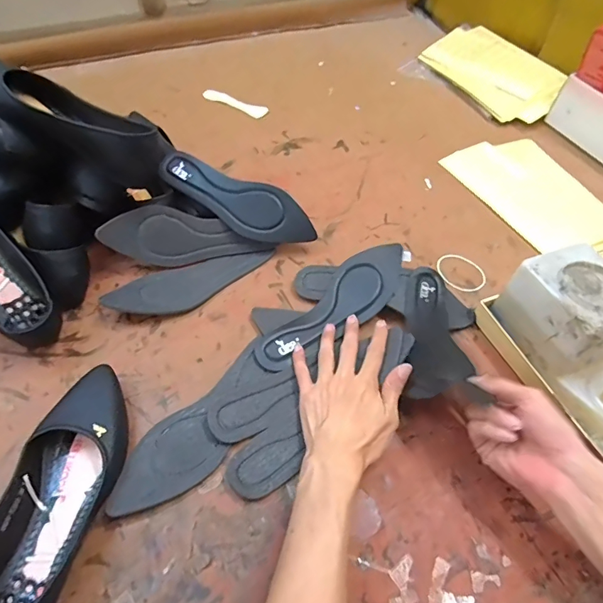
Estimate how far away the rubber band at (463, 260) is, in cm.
62.0
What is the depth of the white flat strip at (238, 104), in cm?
86.3
